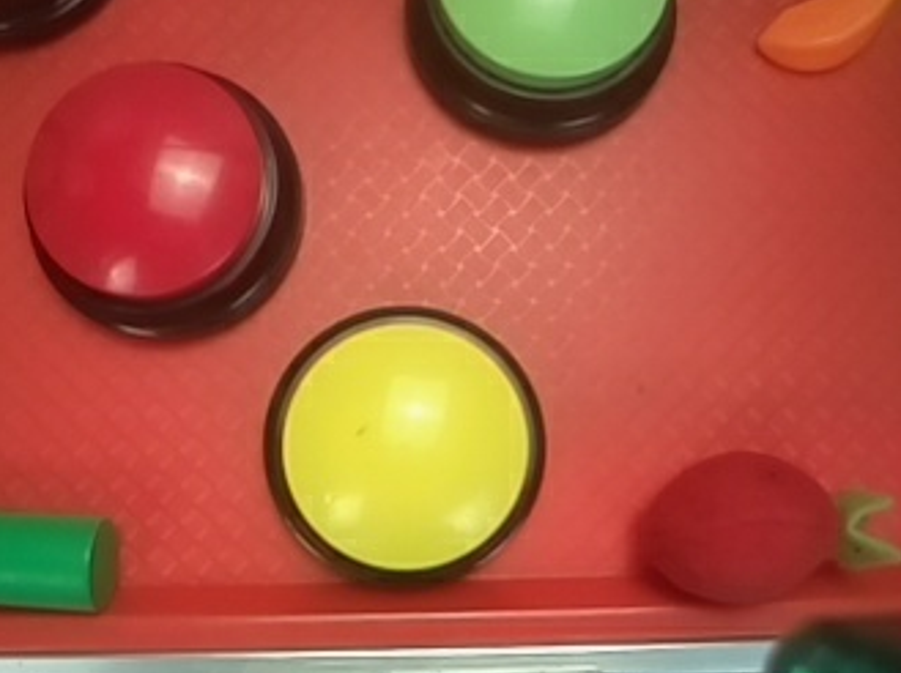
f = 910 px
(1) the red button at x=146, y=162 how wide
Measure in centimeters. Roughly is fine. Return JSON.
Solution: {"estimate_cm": 7}
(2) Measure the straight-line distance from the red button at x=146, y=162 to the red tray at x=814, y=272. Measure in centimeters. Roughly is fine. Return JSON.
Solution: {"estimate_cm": 21}
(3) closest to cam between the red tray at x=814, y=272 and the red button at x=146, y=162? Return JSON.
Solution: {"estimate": "red button"}
